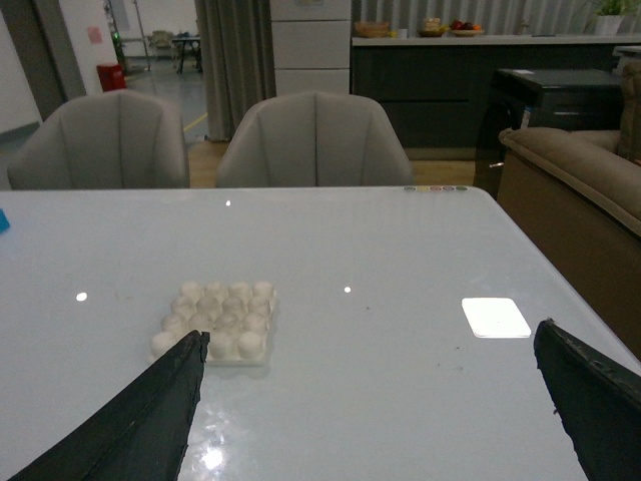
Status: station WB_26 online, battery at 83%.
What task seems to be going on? Unclear; perhaps about to pick something up
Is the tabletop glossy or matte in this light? Glossy, with bright reflections
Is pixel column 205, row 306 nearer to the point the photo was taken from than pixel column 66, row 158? yes
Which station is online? The station online is WB_26.
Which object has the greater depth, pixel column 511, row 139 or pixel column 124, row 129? pixel column 511, row 139
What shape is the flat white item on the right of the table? Square with rounded corners
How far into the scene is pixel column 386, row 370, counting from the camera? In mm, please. 436
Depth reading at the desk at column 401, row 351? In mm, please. 461
